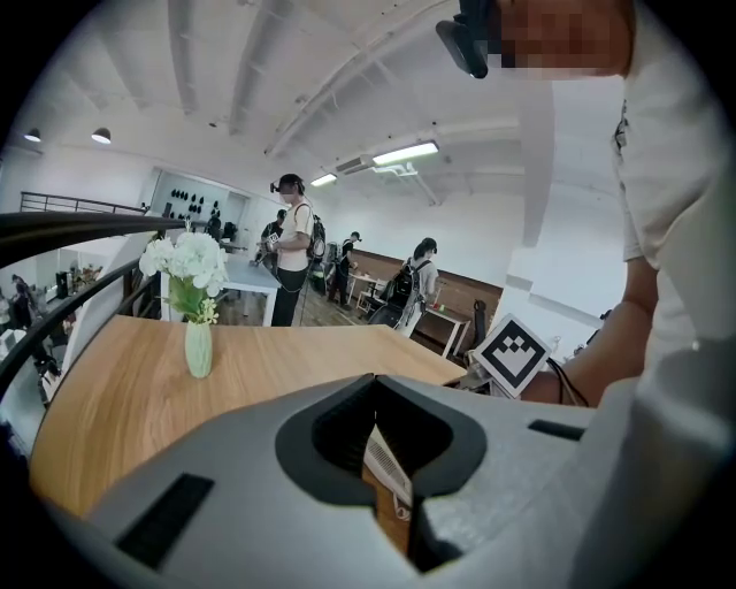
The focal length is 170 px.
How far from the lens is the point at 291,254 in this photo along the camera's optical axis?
1.398m

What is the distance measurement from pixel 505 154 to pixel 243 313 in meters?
4.291

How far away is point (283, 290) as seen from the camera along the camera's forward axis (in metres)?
1.446

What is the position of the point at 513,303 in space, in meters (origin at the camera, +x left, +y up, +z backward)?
(-2.198, -0.176, -2.244)

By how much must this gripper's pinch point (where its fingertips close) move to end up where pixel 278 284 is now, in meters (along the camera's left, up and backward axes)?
(0.693, 0.106, -1.095)

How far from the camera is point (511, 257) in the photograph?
7.941 feet

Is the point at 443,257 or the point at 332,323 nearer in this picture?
the point at 332,323

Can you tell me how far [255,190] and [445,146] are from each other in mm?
5131

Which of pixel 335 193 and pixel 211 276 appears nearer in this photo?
pixel 211 276

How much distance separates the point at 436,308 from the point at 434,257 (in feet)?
4.004

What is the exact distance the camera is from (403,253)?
3.863m

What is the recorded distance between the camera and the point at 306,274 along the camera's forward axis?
1525 millimetres

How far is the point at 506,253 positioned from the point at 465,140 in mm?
1905

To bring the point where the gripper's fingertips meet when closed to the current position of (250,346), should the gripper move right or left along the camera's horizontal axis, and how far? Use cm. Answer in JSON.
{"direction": "left", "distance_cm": 35.5}

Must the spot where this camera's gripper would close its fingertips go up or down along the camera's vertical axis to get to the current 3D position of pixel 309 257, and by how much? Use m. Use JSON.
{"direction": "up", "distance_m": 0.367}

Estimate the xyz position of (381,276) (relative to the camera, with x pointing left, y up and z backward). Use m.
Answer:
(-0.253, 0.375, -4.269)

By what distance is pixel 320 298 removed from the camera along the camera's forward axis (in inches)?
151.55

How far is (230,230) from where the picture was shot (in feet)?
16.438

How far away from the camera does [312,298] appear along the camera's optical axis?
367.1 cm

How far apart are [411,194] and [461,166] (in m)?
1.511

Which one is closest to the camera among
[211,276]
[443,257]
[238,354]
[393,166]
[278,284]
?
[211,276]

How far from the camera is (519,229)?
2.312m

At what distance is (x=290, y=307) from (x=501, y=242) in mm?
3312

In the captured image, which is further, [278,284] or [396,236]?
[396,236]

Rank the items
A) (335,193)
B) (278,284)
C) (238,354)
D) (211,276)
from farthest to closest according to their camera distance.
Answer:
1. (335,193)
2. (278,284)
3. (238,354)
4. (211,276)

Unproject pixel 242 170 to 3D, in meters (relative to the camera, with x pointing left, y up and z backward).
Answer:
(3.725, 3.504, -3.732)

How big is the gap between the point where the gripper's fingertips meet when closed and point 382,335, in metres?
0.767
